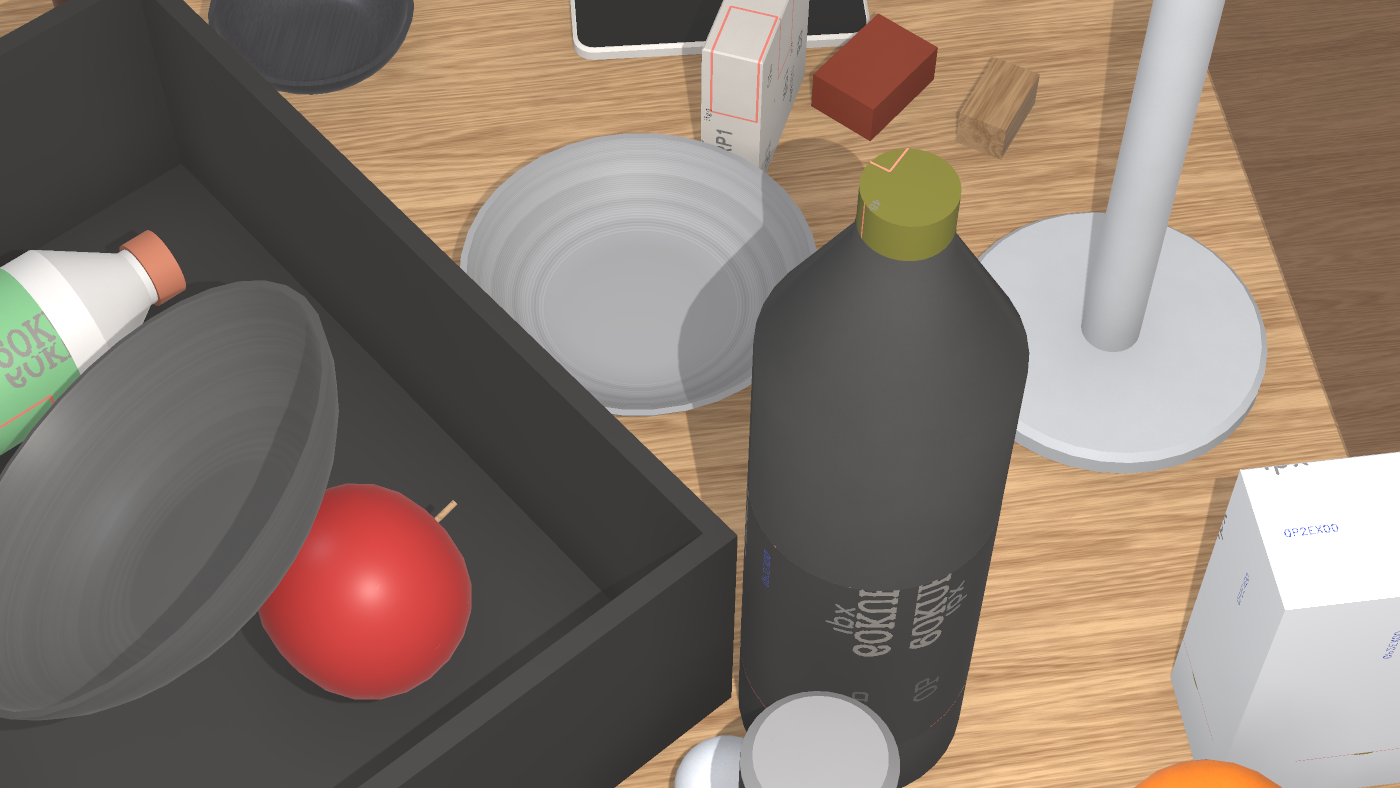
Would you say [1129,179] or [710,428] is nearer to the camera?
[1129,179]

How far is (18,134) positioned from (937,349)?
1.573 feet

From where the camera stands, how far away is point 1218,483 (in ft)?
3.381

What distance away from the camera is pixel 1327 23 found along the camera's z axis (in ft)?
7.895

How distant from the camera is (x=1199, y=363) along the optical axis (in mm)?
1050

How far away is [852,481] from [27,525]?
36.8 cm

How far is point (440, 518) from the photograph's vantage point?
0.935 m

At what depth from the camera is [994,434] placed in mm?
767

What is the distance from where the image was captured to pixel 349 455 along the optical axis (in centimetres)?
103.2

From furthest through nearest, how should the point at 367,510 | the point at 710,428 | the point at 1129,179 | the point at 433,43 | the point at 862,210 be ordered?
the point at 433,43, the point at 710,428, the point at 1129,179, the point at 367,510, the point at 862,210

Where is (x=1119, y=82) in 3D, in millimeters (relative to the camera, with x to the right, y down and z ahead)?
(199, -148, 1163)

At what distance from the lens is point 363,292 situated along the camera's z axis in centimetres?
102.2

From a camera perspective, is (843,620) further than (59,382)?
No

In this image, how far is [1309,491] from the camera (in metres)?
0.849

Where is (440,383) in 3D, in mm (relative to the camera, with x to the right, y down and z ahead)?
(-107, -4, 1009)

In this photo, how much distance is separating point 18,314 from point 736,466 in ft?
0.988

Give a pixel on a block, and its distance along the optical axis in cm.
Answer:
[874, 77], 113.4 cm

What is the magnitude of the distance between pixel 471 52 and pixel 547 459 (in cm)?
28.9
